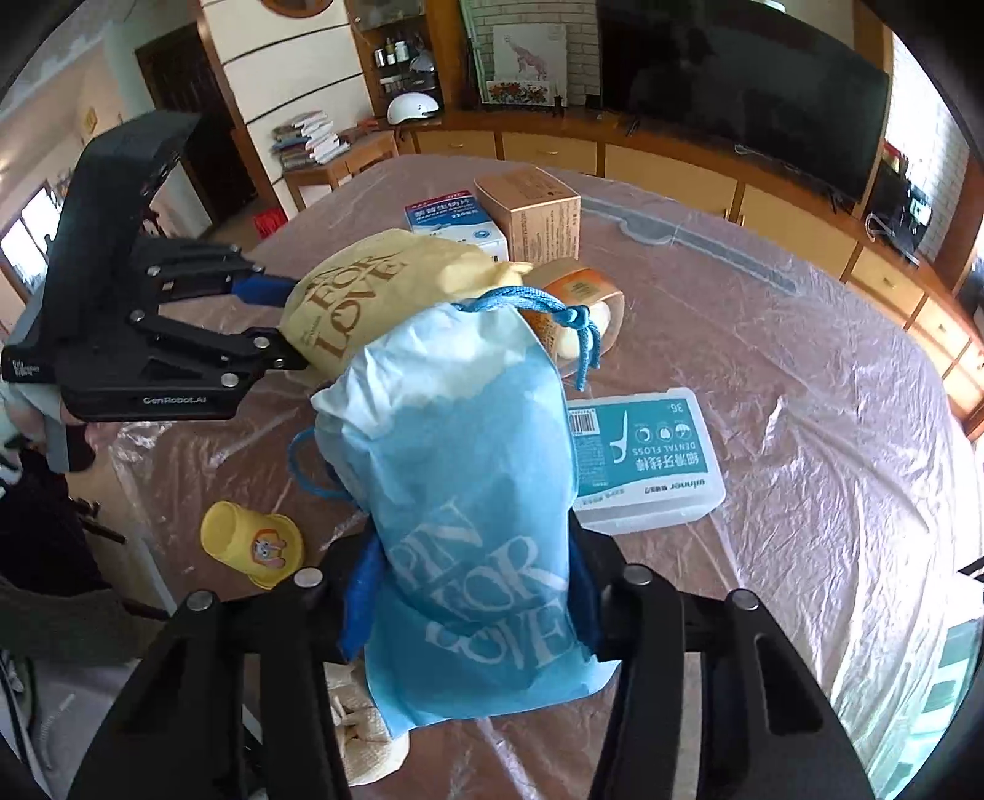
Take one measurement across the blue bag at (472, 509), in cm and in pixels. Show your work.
Physical size: about 5.2 cm
Opposite edges: (377, 530), (576, 487)
Apparent size = sqrt((576 - 377)^2 + (530 - 487)^2) = 204 px
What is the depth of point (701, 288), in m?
0.208
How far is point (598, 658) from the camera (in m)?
0.065
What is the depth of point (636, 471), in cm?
13.2
